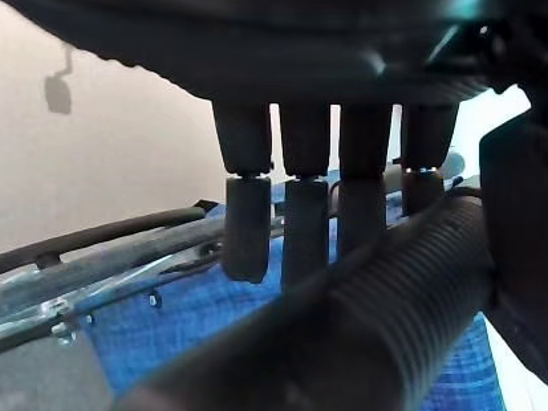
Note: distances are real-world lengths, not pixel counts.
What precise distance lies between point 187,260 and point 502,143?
0.16 metres

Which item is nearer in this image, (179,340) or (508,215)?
(508,215)

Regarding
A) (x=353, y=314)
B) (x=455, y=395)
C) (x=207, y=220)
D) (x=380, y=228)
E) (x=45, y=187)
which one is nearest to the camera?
(x=353, y=314)

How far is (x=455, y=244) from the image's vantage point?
0.08 metres

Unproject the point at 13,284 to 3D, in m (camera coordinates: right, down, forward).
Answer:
(-0.105, 0.033, 0.180)

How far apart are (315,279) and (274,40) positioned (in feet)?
0.13

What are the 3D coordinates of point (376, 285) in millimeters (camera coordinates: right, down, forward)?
(17, 14, 65)

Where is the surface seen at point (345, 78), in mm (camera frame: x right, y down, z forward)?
(12, -21, 69)

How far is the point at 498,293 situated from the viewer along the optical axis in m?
0.08

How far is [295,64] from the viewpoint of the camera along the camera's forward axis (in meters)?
0.07

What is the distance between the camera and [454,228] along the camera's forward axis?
0.258 feet

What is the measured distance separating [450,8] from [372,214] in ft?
0.26

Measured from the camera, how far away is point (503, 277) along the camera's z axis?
0.246ft

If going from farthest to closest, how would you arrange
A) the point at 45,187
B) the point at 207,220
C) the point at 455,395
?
the point at 45,187 > the point at 455,395 > the point at 207,220

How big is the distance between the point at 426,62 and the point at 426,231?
0.106 feet

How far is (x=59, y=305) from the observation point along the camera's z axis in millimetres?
184

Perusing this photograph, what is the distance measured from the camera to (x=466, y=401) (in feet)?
1.03

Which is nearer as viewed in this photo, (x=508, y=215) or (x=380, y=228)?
(x=508, y=215)

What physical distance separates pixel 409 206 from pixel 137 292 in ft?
0.47

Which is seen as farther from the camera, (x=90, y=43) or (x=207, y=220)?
(x=207, y=220)

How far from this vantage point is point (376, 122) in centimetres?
11.0

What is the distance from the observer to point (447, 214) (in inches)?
3.25

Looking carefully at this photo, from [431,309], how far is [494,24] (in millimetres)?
46
